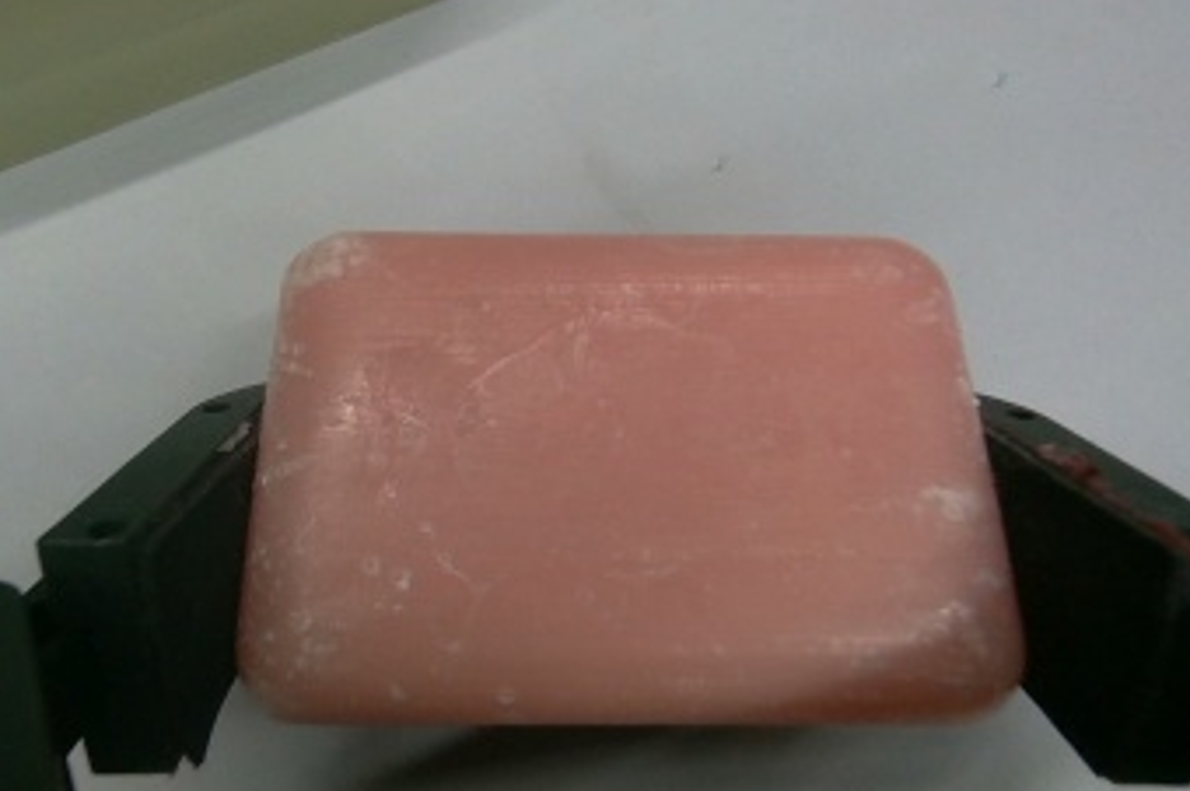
Give the depth of the pink soap bar located at 628,505 relative to the camera. Report lengths in mm. A rough figure will do. Write numbers in words.
Sixty-nine millimetres.
Any idea how wide the pink soap bar located at 628,505 is? Report lengths in mm. A rough figure will do. Write numbers in words.
Forty-six millimetres.
How long is the pink soap bar located at 628,505, as best you can tell? Report lengths in mm. A rough figure will do. Write numbers in words.
Sixty-nine millimetres.
